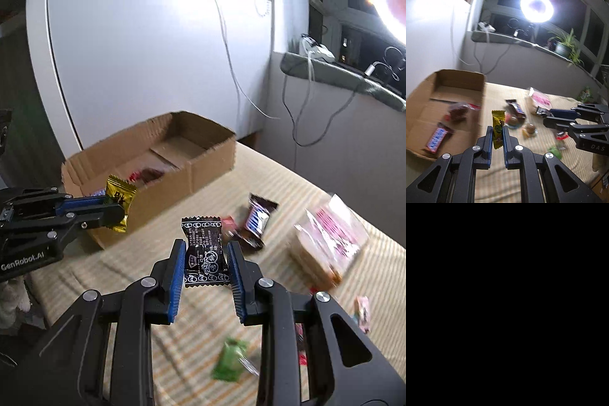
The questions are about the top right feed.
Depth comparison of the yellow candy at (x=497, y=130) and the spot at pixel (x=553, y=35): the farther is the spot at pixel (x=553, y=35).
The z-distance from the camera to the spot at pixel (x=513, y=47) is 588 mm.
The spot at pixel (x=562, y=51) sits 659 mm from the camera.
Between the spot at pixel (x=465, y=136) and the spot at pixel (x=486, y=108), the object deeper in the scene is the spot at pixel (x=486, y=108).
